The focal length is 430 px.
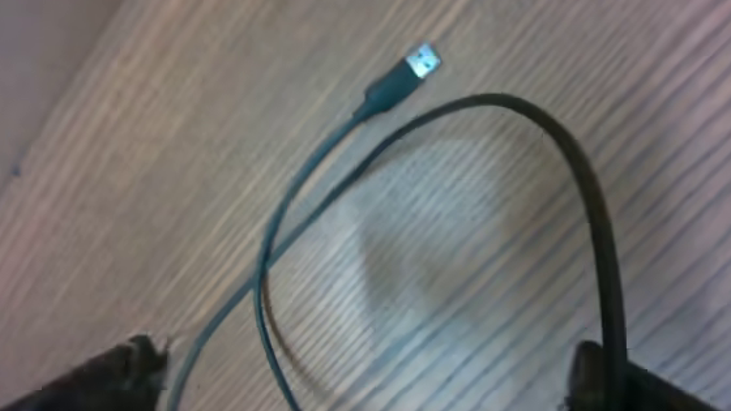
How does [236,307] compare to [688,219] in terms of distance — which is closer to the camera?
[688,219]

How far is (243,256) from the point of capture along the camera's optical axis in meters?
0.238

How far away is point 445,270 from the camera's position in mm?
207

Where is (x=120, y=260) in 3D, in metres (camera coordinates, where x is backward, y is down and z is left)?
(-0.261, 0.034, 0.150)

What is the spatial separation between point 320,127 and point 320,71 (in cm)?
3.0

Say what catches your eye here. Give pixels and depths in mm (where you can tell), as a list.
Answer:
- silver USB plug (418, 64): 209 mm
- thicker-looking black cable (572, 157)

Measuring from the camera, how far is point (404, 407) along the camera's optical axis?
0.700 ft

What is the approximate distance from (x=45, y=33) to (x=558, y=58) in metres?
0.274

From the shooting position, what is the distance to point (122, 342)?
26.2 centimetres

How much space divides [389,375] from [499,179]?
0.112m

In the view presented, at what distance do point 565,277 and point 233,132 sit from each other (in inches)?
7.40

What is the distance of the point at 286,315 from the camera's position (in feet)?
0.758

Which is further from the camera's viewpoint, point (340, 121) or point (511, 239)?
point (340, 121)

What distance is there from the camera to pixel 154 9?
25.4 cm

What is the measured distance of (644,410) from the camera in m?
0.069

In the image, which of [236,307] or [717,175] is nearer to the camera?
[717,175]

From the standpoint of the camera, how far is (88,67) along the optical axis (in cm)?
26.7

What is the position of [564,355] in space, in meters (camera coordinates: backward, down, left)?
(-0.193, 0.069, -0.092)
